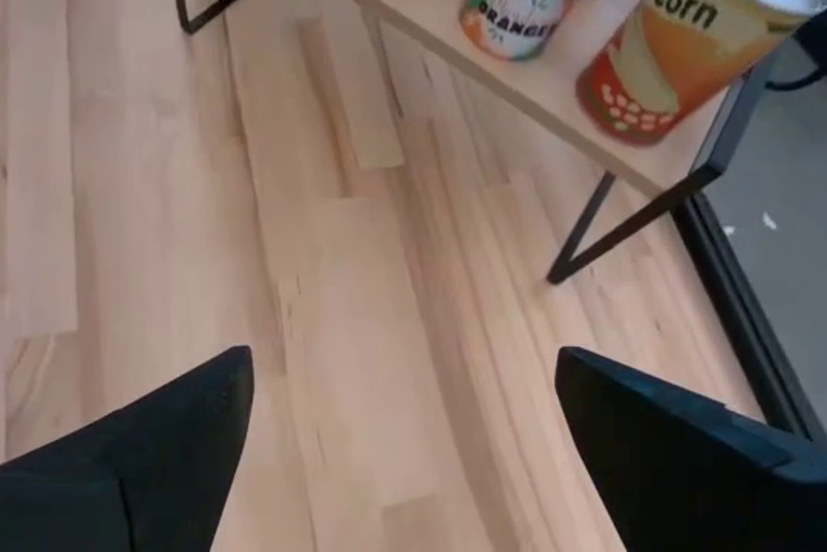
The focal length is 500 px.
Still short of the orange-labelled can seen at (653, 63) after the jaws advance 450 millimeters straight ahead? Yes or no?
no
Lateral shift needed to align the end effector with the orange-labelled can seen at (653, 63)? Use a full sentence.
The lateral move that lines the hand up with the orange-labelled can seen at (653, 63) is 141 millimeters right.
